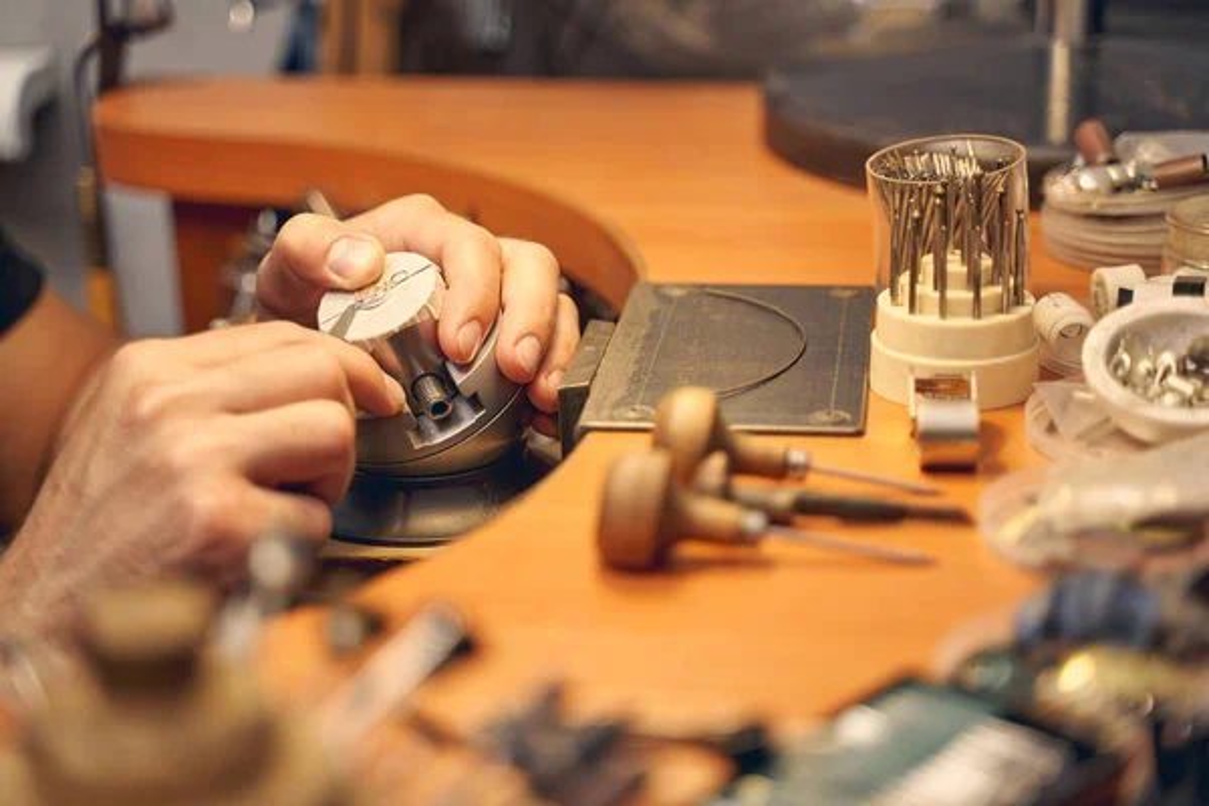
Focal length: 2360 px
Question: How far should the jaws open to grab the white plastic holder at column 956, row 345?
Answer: Approx. 5.7cm

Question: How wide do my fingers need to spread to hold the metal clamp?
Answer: Approx. 2.2cm

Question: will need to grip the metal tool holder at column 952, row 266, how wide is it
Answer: Approx. 5.2cm

